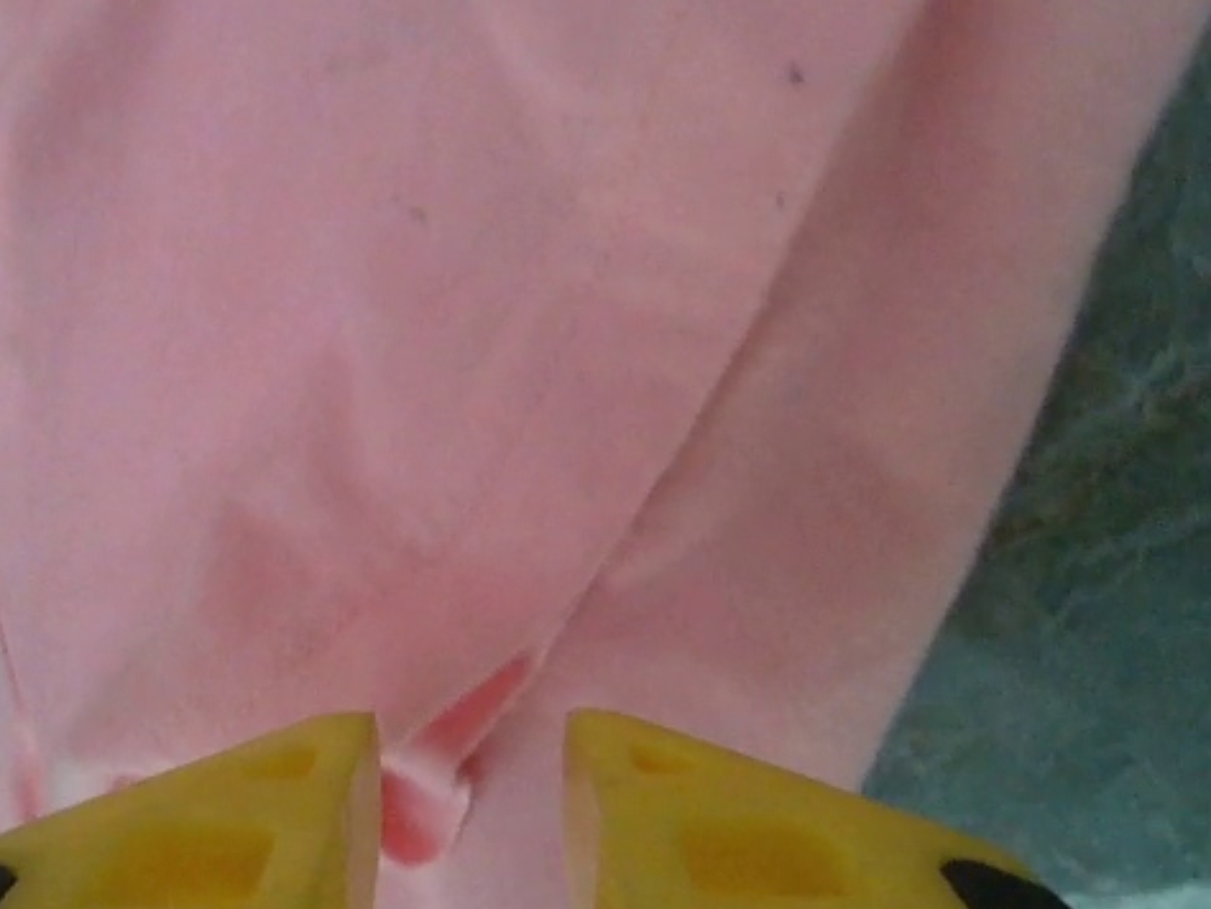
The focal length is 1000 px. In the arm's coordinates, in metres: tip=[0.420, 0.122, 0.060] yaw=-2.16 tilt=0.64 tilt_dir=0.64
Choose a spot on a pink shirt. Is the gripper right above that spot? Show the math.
Pink shirt: pixel (407, 236)
Going straight down, the gripper lands at: (627, 619)
Gap right in the image ≈ -0.029 m
Gap up in the image ≈ 0.044 m
Image right, in the arm's axes = (cos(yaw), sin(yaw)) = (cos(-2.16), sin(-2.16)) = (-0.556, -0.831)
Image up, in the arm's axes = (-sin(yaw), cos(yaw)) = (0.831, -0.556)
Move = gap right * image right + gap up * image up = -0.029 * (-0.556, -0.831) + 0.044 * (0.831, -0.556) = (0.053, 0.000) m
New position = tip + move = (0.420, 0.122) + (0.053, 0.000) = (0.473, 0.122) m
Distance to move = sqrt(0.053^2 + 0.000^2) = 0.053 m
Lined up (within 0.02 m)? 0.053 >= 0.02, so no
